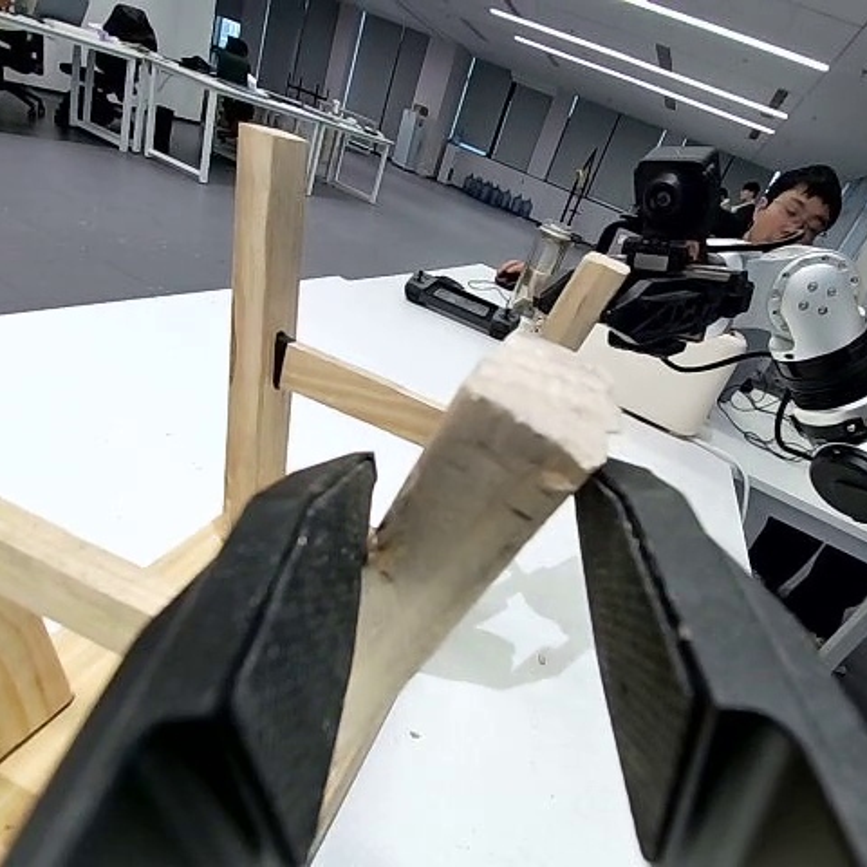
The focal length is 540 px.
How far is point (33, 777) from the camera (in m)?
0.193
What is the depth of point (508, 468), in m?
0.090
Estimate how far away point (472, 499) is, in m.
0.096
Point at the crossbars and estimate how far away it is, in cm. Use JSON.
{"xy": [360, 389], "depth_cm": 21.3}
